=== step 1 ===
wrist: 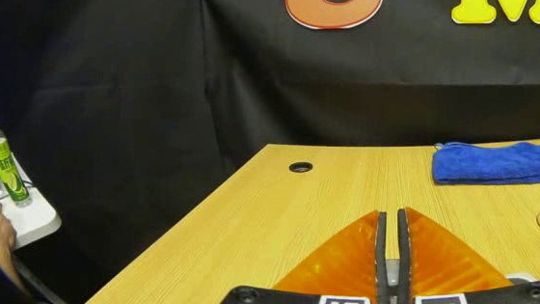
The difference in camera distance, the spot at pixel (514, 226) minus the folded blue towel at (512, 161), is -4.9 inches.
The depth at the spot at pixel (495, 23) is 19.5 inches.
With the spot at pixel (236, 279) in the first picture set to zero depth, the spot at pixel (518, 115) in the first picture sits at 7.2 inches.
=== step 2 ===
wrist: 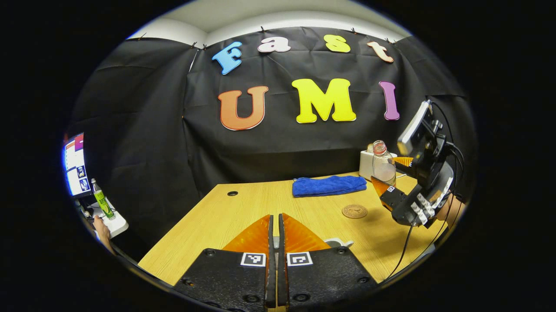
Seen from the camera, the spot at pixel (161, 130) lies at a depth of 21.9 inches.
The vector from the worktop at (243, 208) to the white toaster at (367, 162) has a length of 25.0 inches.
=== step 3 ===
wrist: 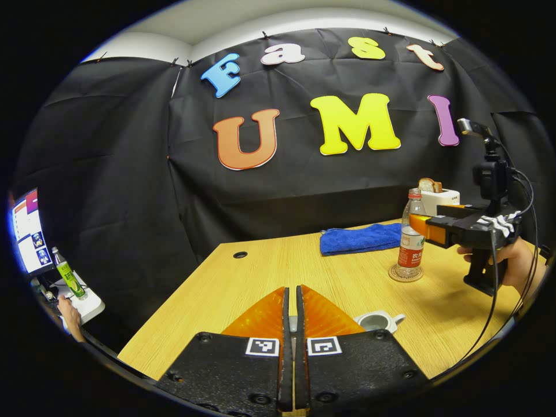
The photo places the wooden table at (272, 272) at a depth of 19.2 inches.
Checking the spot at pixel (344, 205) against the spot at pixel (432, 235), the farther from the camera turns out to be the spot at pixel (344, 205).
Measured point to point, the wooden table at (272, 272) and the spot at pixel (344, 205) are 16.2 inches apart.
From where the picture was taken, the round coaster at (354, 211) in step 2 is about 15.1 inches away.
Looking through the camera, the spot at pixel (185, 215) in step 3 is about 31.1 inches away.
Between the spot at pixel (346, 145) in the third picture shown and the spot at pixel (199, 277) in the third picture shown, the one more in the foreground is the spot at pixel (199, 277) in the third picture shown.
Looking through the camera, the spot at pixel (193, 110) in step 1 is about 33.6 inches away.
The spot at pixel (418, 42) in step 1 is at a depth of 23.7 inches.
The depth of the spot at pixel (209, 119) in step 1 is 35.1 inches.
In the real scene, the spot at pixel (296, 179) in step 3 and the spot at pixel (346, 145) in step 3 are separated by 9.9 inches, point to point.
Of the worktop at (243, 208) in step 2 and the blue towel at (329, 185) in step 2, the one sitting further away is the blue towel.
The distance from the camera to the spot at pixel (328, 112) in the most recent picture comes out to 25.2 inches.
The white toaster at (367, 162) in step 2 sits 24.0 inches from the camera.
